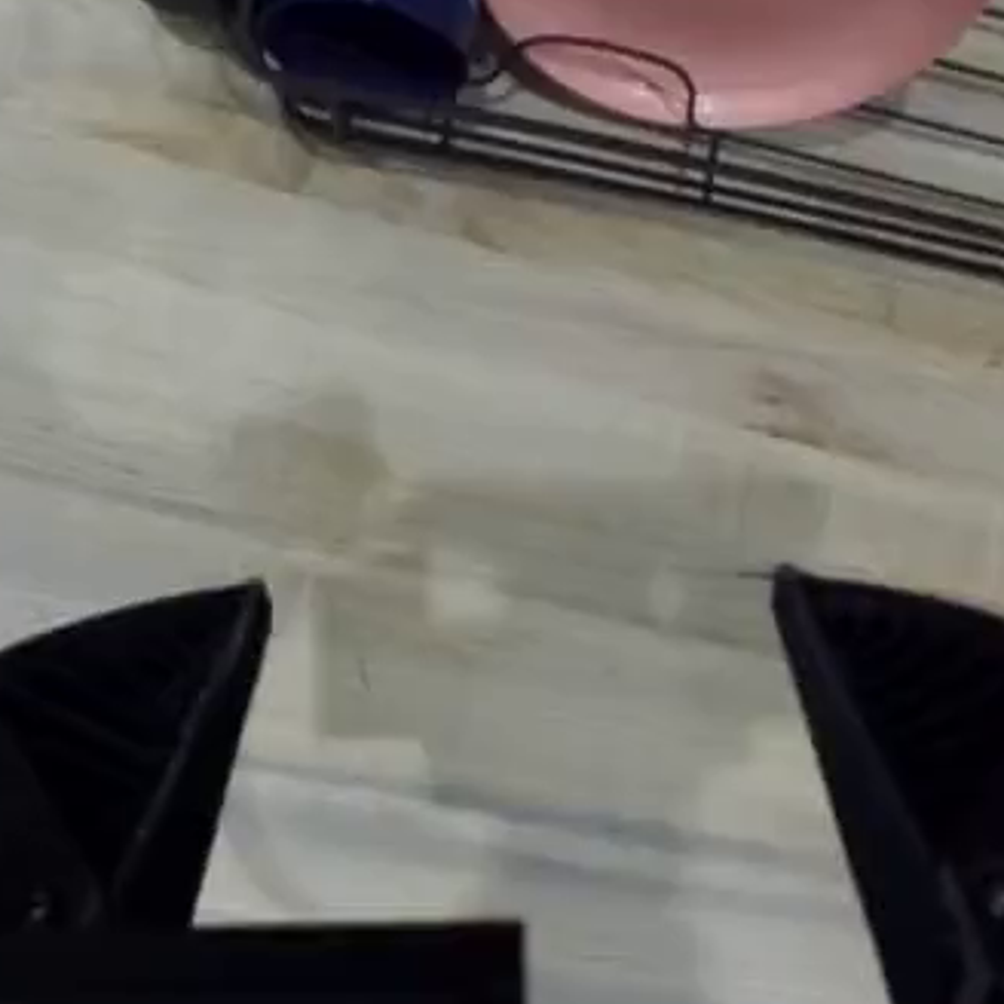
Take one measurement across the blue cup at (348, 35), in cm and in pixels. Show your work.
Actual size ≈ 7.6 cm
Edge pixels: (255, 35), (472, 35)
Size in pixels = 472 − 255 = 217 px
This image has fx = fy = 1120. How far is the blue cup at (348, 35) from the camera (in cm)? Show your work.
Depth = focal length × actual size ÷ size in pixels = 1120 × 7.6 ÷ 217 = 39.2 cm
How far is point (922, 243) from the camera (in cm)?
47.7
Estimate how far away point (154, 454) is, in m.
0.438
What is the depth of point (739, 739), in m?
0.464
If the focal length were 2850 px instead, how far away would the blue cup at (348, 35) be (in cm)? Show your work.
Depth = focal length × actual size ÷ size in pixels = 2850 × 7.6 ÷ 217 = 99.8 cm
